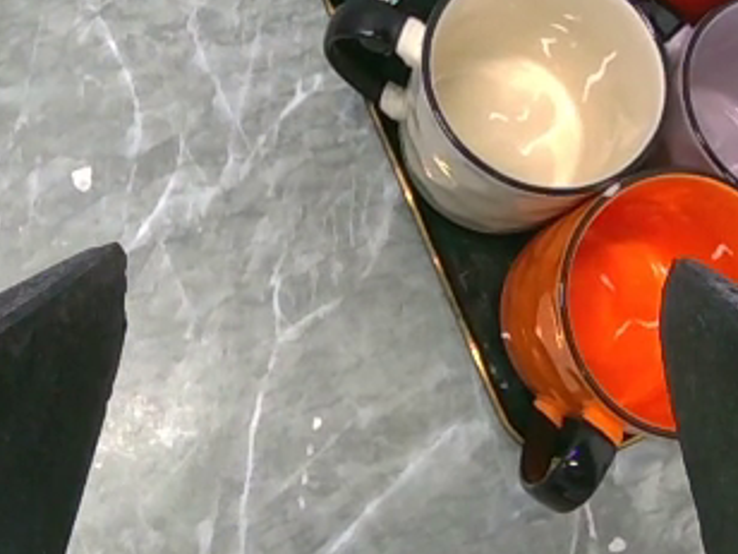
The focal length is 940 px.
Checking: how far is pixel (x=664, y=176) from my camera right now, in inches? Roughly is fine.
About 12in.

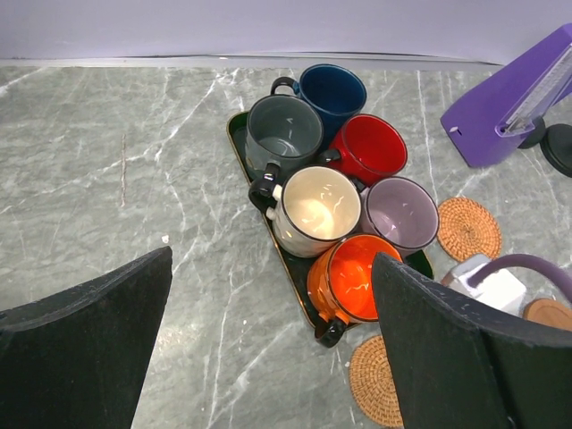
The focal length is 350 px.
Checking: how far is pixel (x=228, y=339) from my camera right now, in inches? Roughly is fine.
About 15in.

